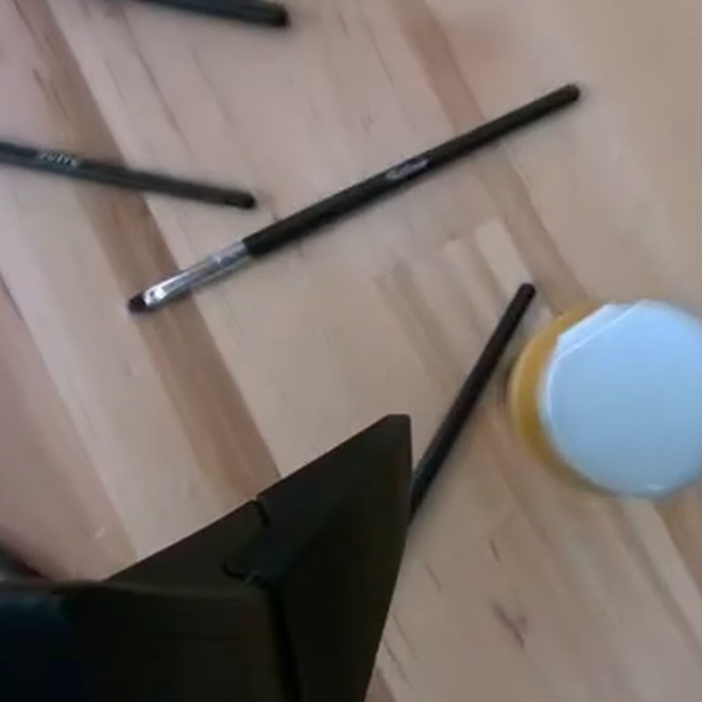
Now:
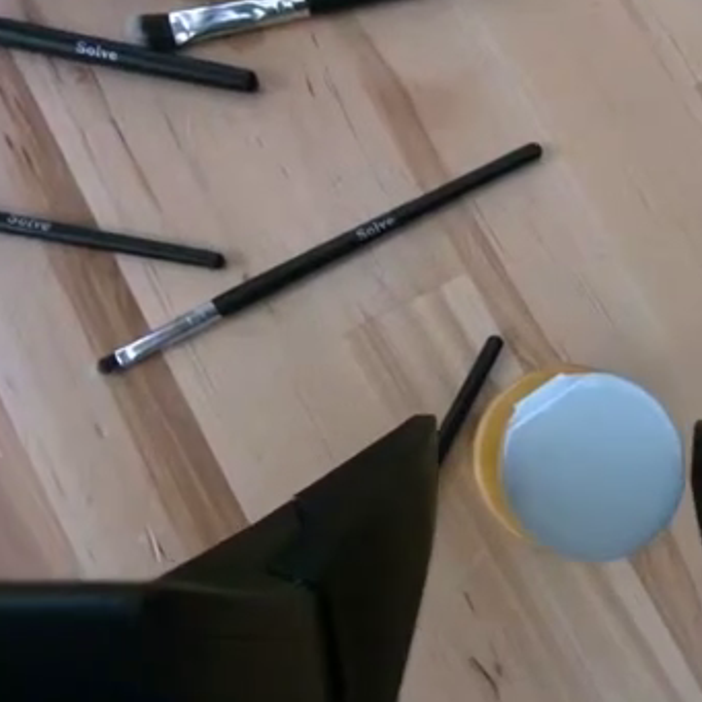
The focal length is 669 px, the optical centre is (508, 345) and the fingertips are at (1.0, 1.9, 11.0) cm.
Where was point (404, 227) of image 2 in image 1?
[436, 170]
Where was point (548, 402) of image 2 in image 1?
[597, 331]
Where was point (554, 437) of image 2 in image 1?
[600, 371]
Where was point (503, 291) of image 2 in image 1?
[536, 237]
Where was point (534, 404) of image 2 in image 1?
[581, 334]
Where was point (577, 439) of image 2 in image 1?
[623, 375]
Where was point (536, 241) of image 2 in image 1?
[571, 186]
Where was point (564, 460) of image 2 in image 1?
[609, 397]
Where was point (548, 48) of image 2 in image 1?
out of view
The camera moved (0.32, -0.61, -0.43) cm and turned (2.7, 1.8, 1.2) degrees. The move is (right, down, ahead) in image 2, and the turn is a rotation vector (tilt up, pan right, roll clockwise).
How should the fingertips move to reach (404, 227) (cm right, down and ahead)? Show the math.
In image 1: (436, 170)
Lens distortion: small
Without the rotation = (436, 170) rotated by (-2.7, -1.8, -1.2) degrees = (412, 204)
Disparity in y = 204 − 227 = -23 px
Pixels from centre = 204 − 345 = -141 px
Depth = (focal length × move down − pixels from centre × move ahead) / disparity = (669 × (-0.61) − (-141) × (-0.43)) / (-23) = (-408.09 − 60.63) / (-23) = -468.72 / (-23) = 20.4 cm
Right of the camera = (x − centre x) × depth / focal length = (404 − 508) × 20.4 / 669 = -3.2 cm
Down from the camera = (y − centre y) × depth / focal length = (227 − 345) × 20.4 / 669 = -3.6 cm
Offset = (right, down, depth) − fingertips = (-3.2, -3.6, 20.4) − (1.0, 1.9, 11.0) = (-4.2, -5.5, 9.4) cm
If I closed now, would that point be between the fingertips? no
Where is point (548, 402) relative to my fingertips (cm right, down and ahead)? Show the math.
In image 1: (597, 331)
Lens distortion: small
Without the rotation = (597, 331) rotated by (-2.7, -1.8, -1.2) degrees = (576, 361)
Disparity in y = 361 − 402 = -41 px
Pixels from centre = 361 − 345 = 16 px
Depth = (focal length × move down − pixels from centre × move ahead) / disparity = (669 × (-0.61) − 16 × (-0.43)) / (-41) = (-408.09 − (-6.88)) / (-41) = -401.21 / (-41) = 9.8 cm
Right of the camera = (x − centre x) × depth / focal length = (548 − 508) × 9.8 / 669 = 0.6 cm
Down from the camera = (y − centre y) × depth / focal length = (402 − 345) × 9.8 / 669 = 0.8 cm
Offset = (right, down, depth) − fingertips = (0.6, 0.8, 9.8) − (1.0, 1.9, 11.0) = (-0.4, -1.1, -1.2) cm
If I closed now, would that point be between the fingertips? maybe
